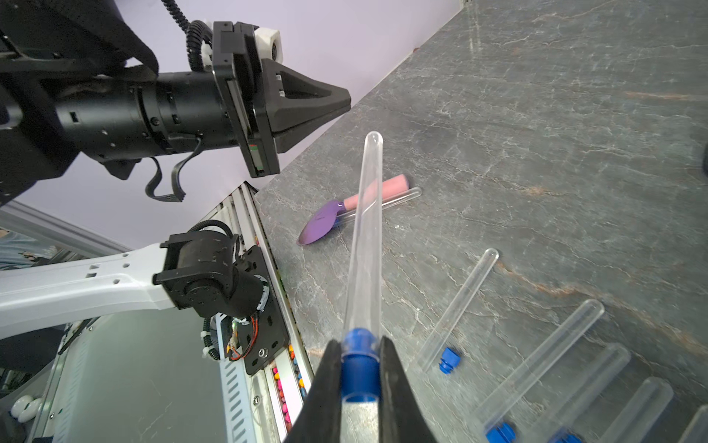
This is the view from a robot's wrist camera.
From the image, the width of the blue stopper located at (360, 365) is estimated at 0.012 meters.
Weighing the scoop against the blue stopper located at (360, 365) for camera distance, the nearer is the blue stopper.
